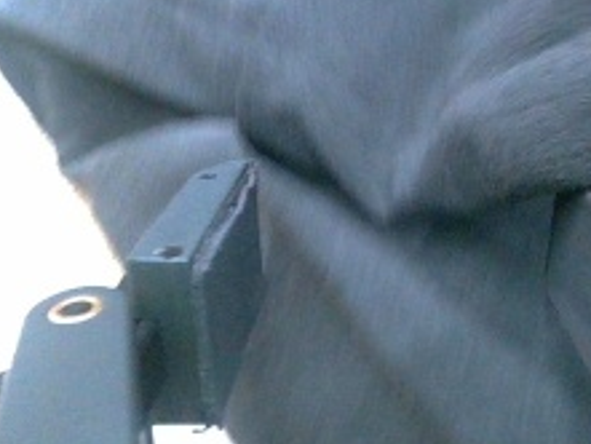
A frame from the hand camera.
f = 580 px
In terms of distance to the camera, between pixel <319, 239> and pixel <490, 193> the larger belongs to pixel <319, 239>.
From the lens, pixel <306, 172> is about 14.8 centimetres away.
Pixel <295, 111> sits 14.5 centimetres from the camera.
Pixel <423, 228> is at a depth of 13.8 centimetres.
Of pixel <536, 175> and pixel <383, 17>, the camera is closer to pixel <536, 175>.
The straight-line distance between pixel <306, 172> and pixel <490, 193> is 5.0 centimetres.
